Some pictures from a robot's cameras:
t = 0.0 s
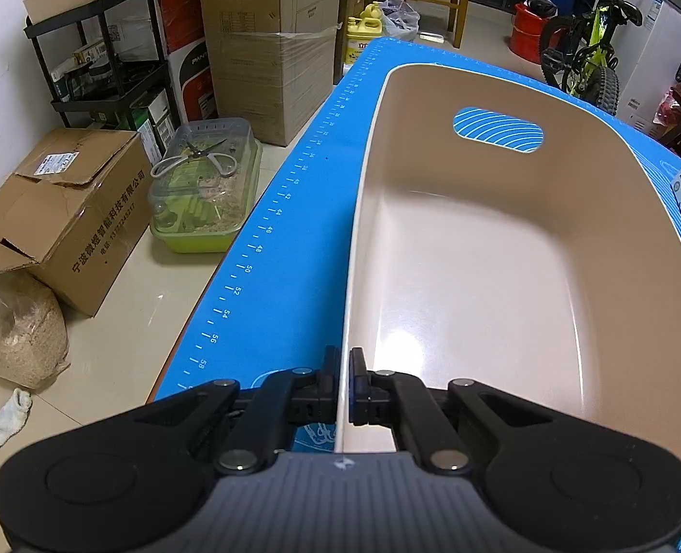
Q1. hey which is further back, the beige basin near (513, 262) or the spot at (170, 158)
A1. The spot at (170, 158).

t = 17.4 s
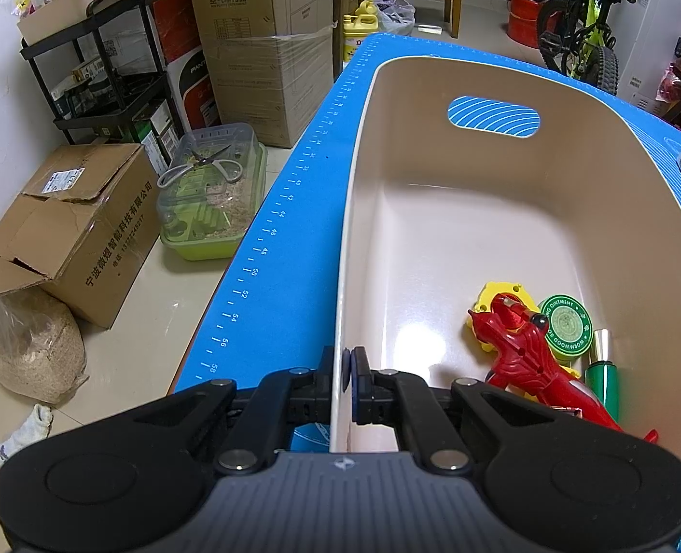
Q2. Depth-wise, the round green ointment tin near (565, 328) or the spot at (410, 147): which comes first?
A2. The round green ointment tin near (565, 328).

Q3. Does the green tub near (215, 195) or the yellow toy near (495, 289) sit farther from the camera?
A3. The green tub.

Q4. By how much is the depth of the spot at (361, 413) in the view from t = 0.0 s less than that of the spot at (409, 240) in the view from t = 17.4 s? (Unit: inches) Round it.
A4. 7 inches.

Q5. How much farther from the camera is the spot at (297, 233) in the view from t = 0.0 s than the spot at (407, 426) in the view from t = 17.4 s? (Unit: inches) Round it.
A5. 8 inches.

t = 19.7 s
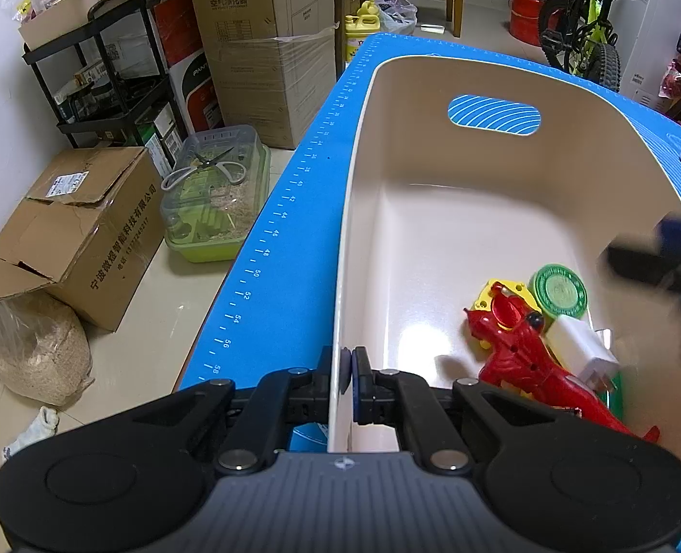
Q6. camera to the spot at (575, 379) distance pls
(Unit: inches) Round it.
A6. 6 inches.

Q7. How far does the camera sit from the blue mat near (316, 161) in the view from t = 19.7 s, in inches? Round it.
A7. 13 inches.

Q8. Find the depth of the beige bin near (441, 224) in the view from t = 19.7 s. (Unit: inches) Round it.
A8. 11 inches.

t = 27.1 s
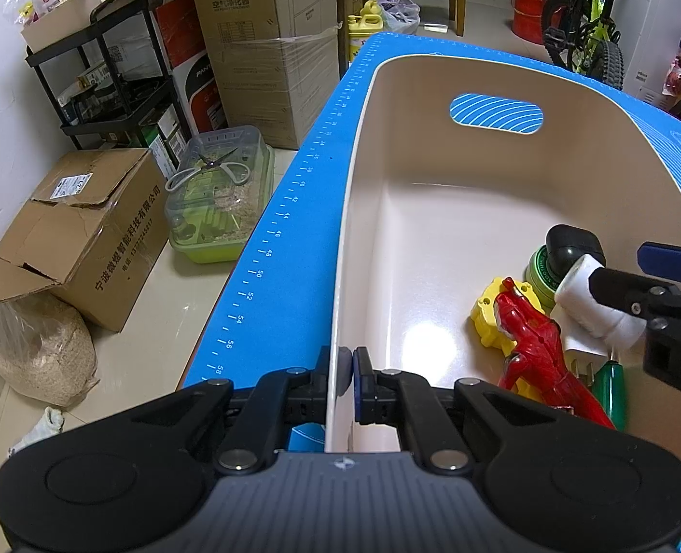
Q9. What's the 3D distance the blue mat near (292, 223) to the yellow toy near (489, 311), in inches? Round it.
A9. 7 inches.

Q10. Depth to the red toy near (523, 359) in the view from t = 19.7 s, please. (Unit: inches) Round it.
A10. 7 inches.

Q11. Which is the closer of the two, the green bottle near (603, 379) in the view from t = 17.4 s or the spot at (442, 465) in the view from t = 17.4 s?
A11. The spot at (442, 465) in the view from t = 17.4 s.

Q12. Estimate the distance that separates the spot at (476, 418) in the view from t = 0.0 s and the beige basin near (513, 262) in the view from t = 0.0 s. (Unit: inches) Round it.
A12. 9 inches.

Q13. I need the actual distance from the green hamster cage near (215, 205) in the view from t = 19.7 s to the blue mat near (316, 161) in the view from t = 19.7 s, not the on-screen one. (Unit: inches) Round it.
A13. 19 inches.

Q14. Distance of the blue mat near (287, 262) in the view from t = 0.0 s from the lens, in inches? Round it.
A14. 11 inches.

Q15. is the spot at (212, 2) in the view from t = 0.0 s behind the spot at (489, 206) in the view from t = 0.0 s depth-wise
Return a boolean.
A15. True

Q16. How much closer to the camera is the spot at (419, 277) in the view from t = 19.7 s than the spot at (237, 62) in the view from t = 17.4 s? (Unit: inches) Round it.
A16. 22 inches.

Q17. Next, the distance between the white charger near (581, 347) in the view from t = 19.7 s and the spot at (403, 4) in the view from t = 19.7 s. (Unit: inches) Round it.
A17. 72 inches.

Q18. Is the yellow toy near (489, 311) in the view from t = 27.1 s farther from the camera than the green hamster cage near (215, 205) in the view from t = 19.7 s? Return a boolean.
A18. False

